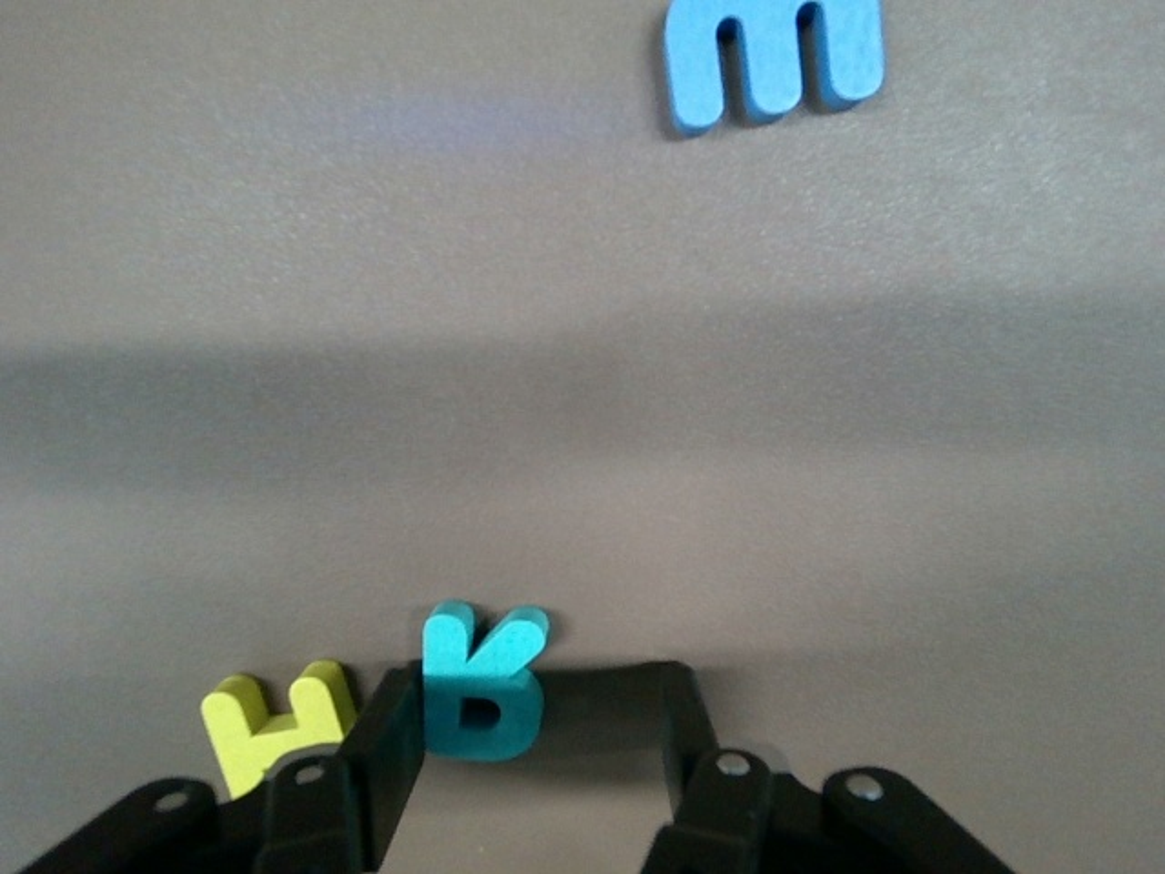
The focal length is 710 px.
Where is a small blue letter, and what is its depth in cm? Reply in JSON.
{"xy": [778, 77], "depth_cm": 12.2}
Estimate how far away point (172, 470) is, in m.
0.149
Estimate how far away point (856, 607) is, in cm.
15.0
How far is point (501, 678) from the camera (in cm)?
14.7
